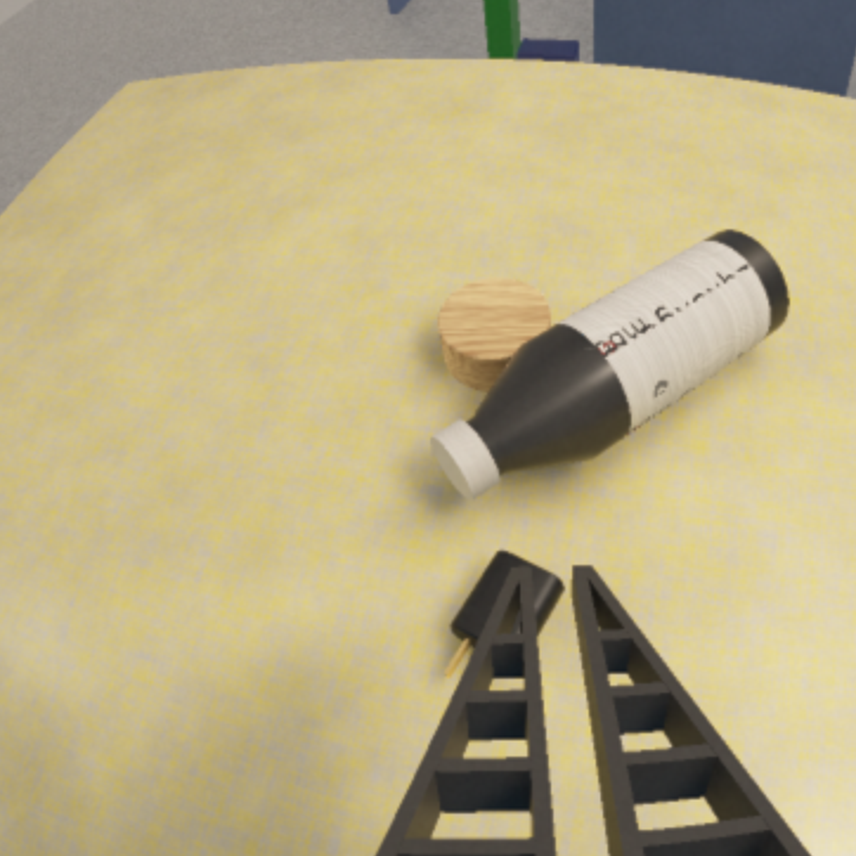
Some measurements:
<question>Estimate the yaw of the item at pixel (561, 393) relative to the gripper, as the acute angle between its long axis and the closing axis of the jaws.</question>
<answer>34 deg.</answer>
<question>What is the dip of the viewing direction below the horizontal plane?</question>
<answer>54 deg.</answer>
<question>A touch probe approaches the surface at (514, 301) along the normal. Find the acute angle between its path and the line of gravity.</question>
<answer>0 deg.</answer>
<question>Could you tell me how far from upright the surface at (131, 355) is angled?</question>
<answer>90 deg.</answer>
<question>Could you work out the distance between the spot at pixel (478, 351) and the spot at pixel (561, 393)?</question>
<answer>63 millimeters.</answer>
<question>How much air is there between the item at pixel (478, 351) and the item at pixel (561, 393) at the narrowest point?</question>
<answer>5 millimeters.</answer>
